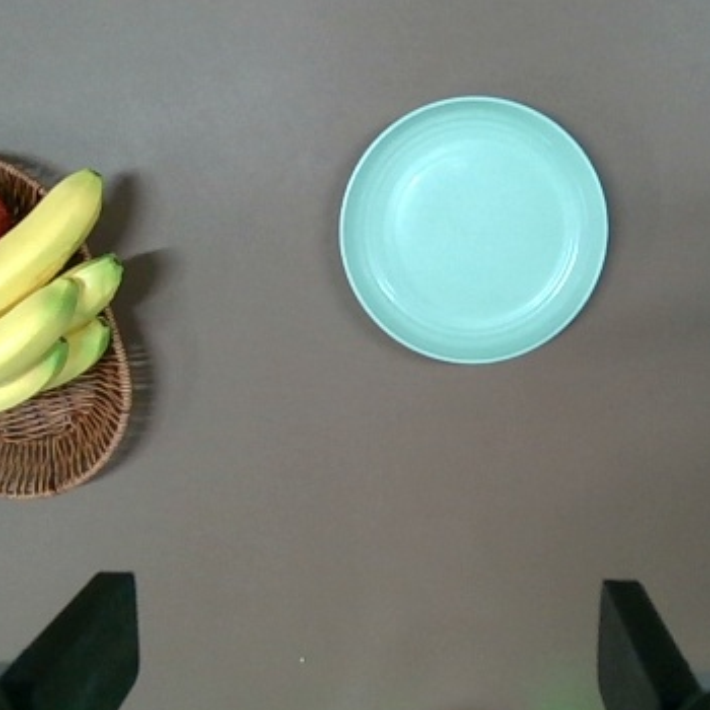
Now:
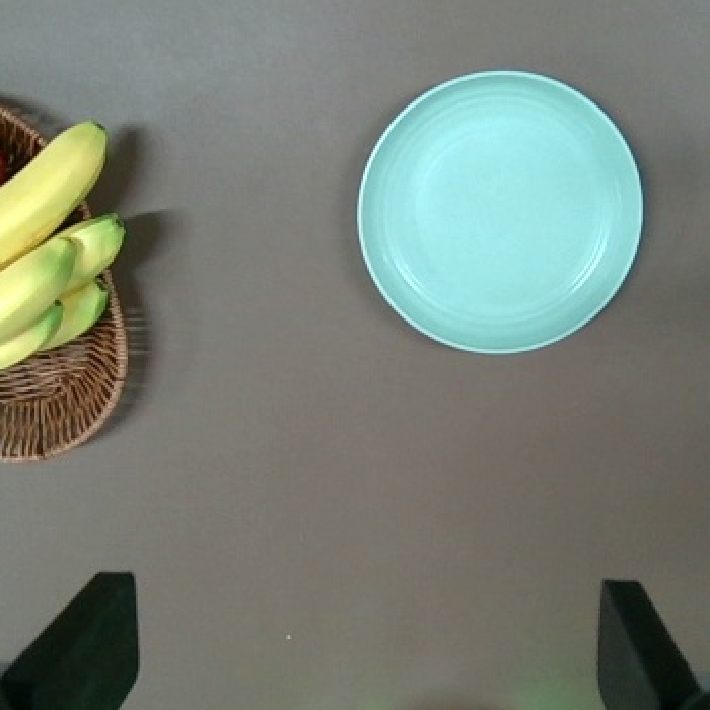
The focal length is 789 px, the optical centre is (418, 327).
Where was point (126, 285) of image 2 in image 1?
[128, 322]
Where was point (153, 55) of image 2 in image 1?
[142, 106]
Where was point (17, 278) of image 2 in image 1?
[23, 316]
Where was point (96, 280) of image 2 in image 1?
[98, 318]
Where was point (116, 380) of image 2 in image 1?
[122, 412]
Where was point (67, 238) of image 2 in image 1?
[69, 277]
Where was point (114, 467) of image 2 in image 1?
[124, 499]
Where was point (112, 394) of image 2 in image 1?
[119, 426]
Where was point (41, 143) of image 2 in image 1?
[42, 192]
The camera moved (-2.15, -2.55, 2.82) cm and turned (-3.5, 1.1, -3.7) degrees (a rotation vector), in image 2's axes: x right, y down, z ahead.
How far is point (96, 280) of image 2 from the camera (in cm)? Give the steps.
Same point in image 1: (98, 318)
Lens distortion: small
Corrected for the turn = (98, 318) rotated by (3.5, -1.1, 3.7) degrees = (82, 248)
Disparity in y = 248 - 280 = -32 px
Pixels from centre = 248 - 327 = -79 px
Depth = (focal length * move down - pixels from centre * move ahead) / disparity = (789 * (-2.55) - (-79) * 2.82) / (-32) = (-2011.95 - (-222.78)) / (-32) = -1789.17 / (-32) = 55.9 cm
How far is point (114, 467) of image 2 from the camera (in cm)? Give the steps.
Same point in image 1: (124, 499)
Lens distortion: small
Corrected for the turn = (124, 499) rotated by (3.5, -1.1, 3.7) degrees = (101, 431)
Disparity in y = 431 - 467 = -36 px
Pixels from centre = 431 - 327 = 104 px
Depth = (focal length * move down - pixels from centre * move ahead) / disparity = (789 * (-2.55) - 104 * 2.82) / (-36) = (-2011.95 - 293.28) / (-36) = -2305.23 / (-36) = 64.0 cm
